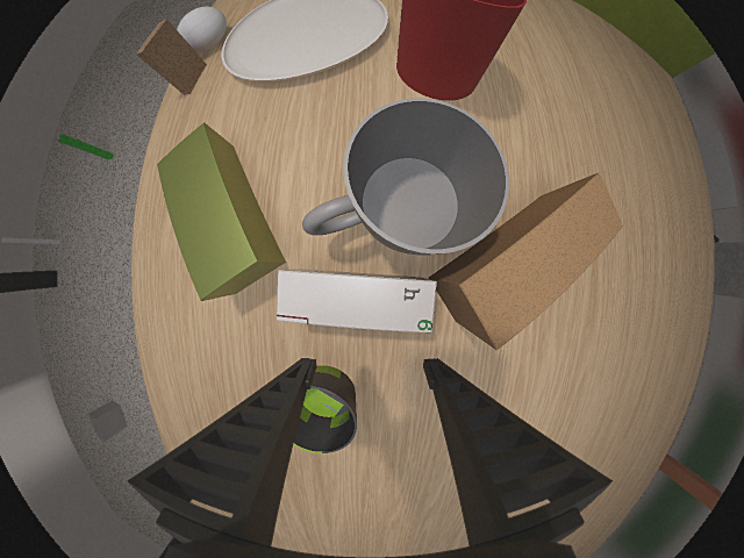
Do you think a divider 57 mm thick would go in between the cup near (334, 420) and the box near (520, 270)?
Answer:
Yes.
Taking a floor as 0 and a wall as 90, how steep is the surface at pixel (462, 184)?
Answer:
85 degrees.
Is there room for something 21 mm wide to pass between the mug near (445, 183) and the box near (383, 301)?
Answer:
No.
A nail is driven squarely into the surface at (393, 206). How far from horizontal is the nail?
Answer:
90 degrees.
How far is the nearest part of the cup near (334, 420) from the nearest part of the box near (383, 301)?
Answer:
44 mm.
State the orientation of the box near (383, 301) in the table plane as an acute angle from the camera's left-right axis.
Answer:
4 degrees.
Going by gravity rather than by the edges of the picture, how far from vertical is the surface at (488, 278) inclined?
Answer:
90 degrees.
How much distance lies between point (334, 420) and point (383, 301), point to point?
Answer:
128 mm.
